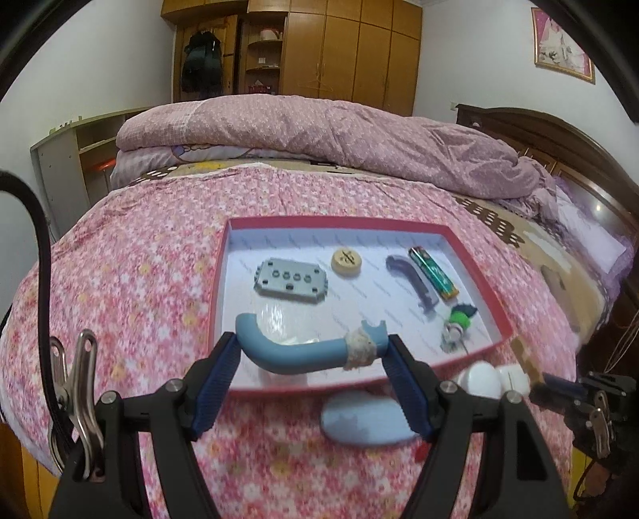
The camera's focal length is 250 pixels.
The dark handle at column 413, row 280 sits 249 mm from the camera.
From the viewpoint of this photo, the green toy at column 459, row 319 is 201 mm away.
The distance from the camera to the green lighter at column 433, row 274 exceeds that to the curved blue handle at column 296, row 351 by 151 mm.
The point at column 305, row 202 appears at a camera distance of 378 mm.
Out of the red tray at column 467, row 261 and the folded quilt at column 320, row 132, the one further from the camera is the folded quilt.
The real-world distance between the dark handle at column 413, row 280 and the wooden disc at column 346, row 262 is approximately 78 mm.
